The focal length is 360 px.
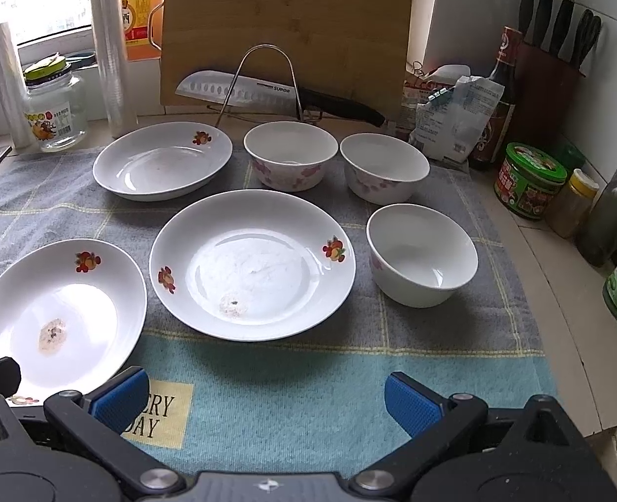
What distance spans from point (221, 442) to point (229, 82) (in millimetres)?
449

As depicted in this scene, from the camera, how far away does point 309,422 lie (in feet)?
0.816

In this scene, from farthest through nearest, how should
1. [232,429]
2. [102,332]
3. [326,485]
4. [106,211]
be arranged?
[106,211]
[102,332]
[232,429]
[326,485]

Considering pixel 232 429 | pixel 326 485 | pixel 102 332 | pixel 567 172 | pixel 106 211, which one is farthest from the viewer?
pixel 567 172

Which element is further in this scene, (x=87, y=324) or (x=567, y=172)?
(x=567, y=172)

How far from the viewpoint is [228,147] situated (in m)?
0.449

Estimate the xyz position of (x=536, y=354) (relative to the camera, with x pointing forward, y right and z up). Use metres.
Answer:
(0.311, 0.237, -0.097)

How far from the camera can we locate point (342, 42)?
1.524 ft

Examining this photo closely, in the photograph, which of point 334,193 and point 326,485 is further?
point 334,193

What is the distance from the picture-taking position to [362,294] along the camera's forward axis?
34.0 cm

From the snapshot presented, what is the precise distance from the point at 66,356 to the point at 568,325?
20.50 inches

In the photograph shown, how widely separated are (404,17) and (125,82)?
429 mm

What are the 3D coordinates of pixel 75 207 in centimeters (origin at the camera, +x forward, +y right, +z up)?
(38.0, -28.1, 5.9)

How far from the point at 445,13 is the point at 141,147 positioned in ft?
1.721

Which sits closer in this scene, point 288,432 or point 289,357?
point 288,432

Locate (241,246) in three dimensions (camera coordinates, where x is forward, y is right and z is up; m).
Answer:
(0.359, -0.066, 0.005)

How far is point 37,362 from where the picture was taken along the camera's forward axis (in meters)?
0.238

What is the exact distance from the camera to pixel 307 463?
0.226 meters

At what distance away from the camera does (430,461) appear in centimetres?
6.0

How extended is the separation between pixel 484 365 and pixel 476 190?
0.301m

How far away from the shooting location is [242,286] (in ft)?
1.069

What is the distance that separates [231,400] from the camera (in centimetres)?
25.3

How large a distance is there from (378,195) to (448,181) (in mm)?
167
